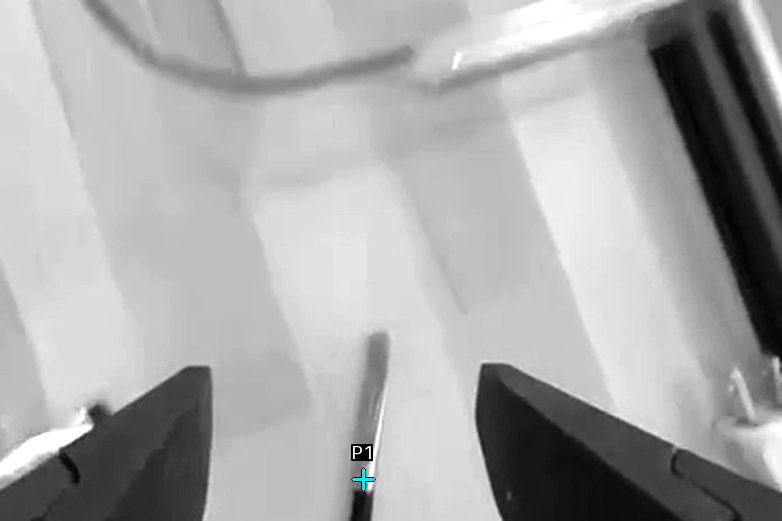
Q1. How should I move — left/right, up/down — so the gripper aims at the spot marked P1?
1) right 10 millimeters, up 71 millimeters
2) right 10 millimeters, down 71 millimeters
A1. 2) right 10 millimeters, down 71 millimeters

